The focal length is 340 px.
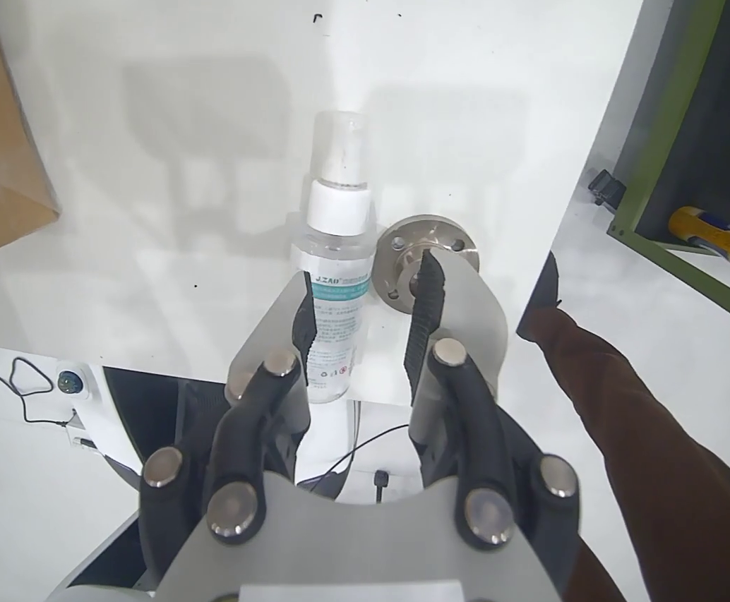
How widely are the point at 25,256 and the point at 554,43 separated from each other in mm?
296

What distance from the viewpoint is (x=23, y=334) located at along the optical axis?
0.224 metres

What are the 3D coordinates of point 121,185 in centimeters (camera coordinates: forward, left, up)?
(16.5, 12.4, 5.8)

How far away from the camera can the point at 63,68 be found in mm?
137

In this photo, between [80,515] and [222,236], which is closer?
[222,236]

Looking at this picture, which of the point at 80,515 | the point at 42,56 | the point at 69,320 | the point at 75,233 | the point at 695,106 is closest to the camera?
the point at 42,56

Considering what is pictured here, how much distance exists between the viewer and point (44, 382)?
107.4 cm

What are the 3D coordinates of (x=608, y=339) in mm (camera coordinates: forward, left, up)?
(940, -689, -112)

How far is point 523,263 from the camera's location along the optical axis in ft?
0.580

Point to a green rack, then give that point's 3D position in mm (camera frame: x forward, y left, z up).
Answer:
[706, 132], at (558, -636, 312)

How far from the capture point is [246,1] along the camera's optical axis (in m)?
0.123

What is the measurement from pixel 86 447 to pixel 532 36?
5.289 feet

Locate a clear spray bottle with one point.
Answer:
[339, 217]

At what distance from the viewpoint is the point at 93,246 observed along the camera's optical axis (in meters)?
0.185

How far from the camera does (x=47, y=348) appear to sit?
0.753ft

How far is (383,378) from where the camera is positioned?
0.224m

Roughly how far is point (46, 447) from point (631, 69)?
207.9 cm

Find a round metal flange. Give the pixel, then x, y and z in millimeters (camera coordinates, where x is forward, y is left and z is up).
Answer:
(402, 246), at (169, -17, 27)

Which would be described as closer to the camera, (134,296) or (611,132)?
(134,296)

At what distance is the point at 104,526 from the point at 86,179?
72.83 inches
